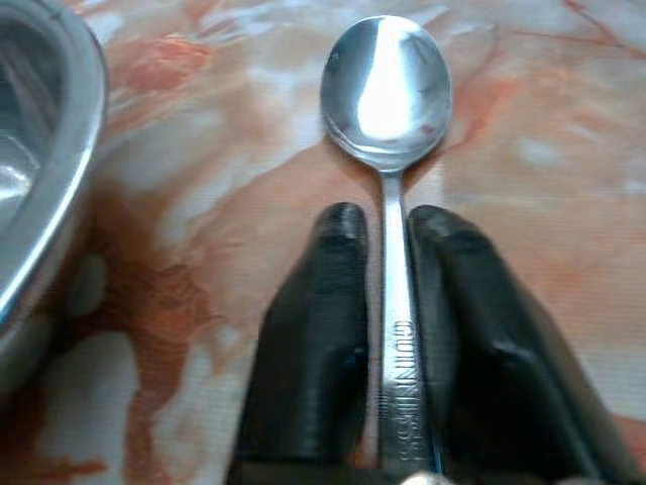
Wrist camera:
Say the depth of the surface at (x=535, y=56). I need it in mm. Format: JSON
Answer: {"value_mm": 137}
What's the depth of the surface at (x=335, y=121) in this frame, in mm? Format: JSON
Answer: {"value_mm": 118}
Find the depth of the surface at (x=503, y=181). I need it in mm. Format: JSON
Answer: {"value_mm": 113}
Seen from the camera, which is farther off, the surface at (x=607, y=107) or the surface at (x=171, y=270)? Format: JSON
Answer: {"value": "surface at (x=607, y=107)"}
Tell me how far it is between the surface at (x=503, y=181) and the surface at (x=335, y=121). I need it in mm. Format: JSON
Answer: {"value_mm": 50}
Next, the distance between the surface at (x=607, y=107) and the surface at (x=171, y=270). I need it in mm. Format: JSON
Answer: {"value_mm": 136}
